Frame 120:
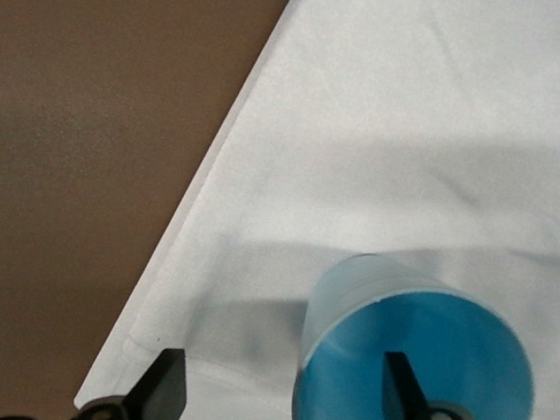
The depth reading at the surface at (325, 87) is 202 mm.
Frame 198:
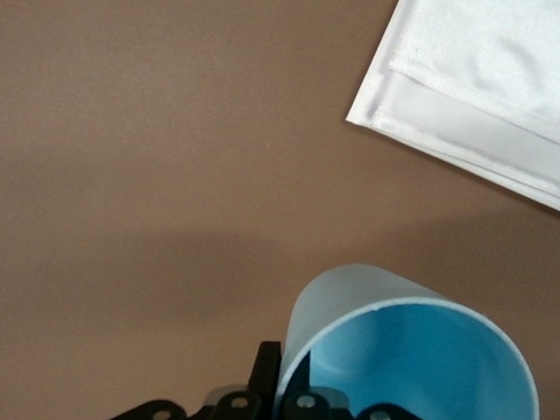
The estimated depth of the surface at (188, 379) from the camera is 351 mm.
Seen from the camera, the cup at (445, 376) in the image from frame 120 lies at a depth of 173 mm.
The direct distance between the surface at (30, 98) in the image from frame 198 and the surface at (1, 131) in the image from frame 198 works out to 32 mm.
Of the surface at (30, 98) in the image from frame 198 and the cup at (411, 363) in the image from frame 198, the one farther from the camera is the surface at (30, 98) in the image from frame 198.
